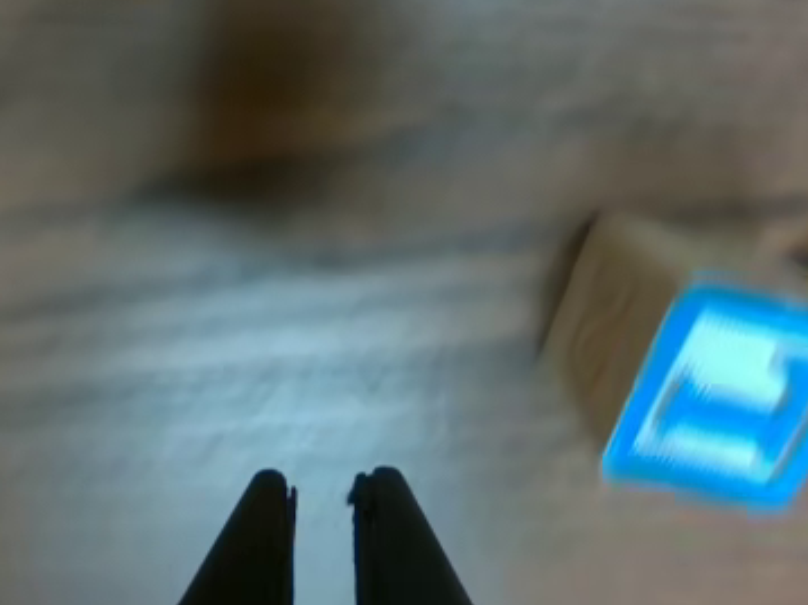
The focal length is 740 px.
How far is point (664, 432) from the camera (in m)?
0.100
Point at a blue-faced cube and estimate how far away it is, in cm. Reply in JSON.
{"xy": [707, 357], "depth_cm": 9.6}
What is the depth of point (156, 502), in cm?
14.1
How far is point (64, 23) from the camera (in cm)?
10.9
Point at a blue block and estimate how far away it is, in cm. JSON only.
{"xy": [757, 362], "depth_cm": 9.6}
